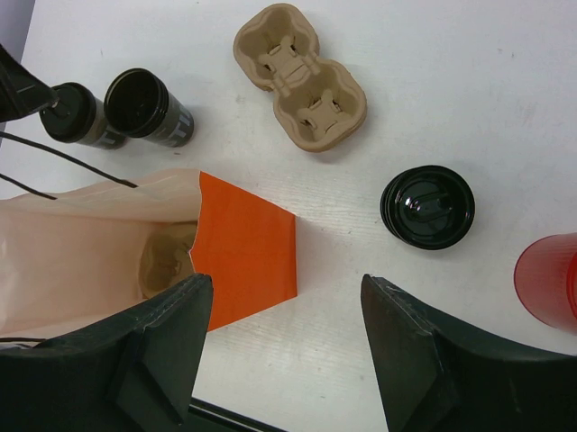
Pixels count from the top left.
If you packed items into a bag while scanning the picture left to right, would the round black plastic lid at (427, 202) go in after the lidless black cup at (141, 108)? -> yes
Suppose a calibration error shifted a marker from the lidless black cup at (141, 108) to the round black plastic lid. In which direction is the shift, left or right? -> right
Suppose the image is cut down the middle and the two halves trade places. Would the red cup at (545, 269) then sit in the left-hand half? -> yes
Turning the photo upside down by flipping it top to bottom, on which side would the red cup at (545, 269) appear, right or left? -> right
